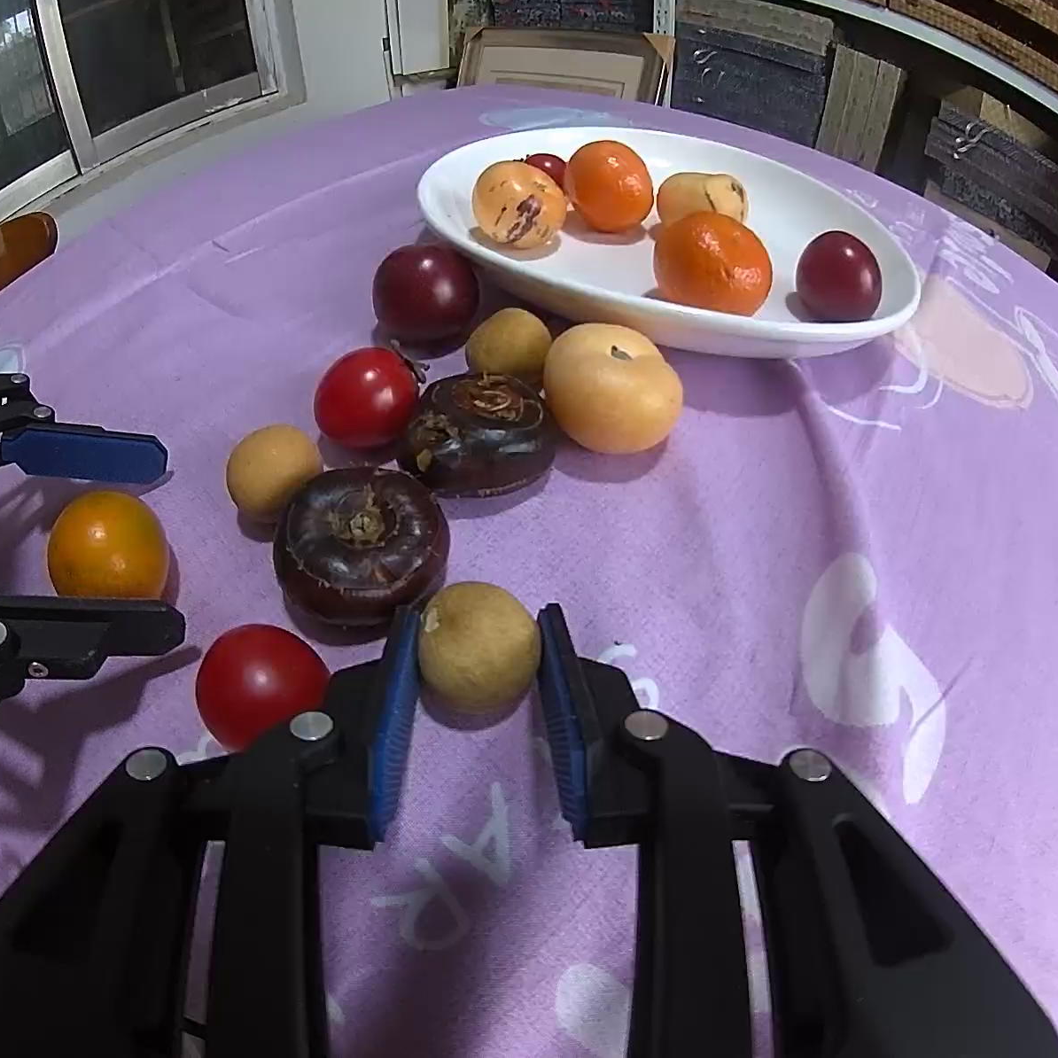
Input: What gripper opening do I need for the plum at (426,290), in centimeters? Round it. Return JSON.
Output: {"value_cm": 4}
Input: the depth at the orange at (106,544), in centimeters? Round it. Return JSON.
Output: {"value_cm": 12}
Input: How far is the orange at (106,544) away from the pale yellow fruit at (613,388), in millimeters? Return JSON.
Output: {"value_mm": 143}
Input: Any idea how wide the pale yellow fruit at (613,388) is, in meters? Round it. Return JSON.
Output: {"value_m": 0.04}
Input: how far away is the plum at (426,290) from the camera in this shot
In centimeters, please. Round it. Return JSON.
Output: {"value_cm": 19}
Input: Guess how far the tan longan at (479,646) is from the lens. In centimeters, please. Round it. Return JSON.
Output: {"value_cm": 11}
